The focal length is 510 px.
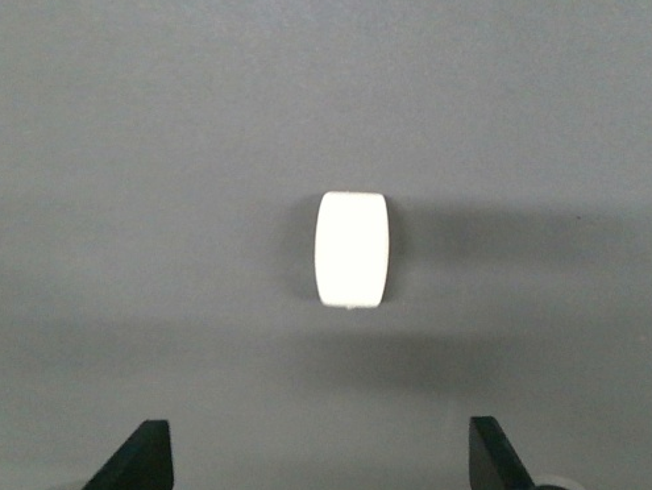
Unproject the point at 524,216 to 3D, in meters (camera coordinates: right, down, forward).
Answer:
(0.111, -0.016, 0.278)

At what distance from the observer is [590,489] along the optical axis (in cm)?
32.4

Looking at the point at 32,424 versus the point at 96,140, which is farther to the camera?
the point at 32,424

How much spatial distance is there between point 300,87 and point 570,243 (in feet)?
0.562

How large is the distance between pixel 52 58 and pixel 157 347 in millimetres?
170

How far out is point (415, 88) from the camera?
0.264 m

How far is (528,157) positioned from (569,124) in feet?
0.086

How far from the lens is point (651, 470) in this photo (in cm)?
31.6

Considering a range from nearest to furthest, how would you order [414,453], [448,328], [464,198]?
[464,198], [448,328], [414,453]

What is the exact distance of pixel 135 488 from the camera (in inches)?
5.05

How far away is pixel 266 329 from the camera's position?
309 mm

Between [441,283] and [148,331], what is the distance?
179mm

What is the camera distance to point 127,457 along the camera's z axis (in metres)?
0.128

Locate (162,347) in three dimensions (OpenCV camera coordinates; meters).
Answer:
(-0.100, 0.063, 0.318)

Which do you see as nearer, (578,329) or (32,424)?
(578,329)

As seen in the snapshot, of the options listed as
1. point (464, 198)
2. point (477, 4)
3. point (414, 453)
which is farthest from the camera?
point (414, 453)

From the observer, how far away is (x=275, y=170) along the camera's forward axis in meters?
0.282

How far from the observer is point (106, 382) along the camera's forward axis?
328 millimetres

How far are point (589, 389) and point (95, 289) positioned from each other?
307 millimetres

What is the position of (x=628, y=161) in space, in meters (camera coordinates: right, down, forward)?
(0.163, -0.045, 0.265)

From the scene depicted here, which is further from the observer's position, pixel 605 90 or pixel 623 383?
pixel 623 383

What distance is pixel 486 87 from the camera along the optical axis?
10.28 inches

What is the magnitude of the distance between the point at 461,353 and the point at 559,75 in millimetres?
164
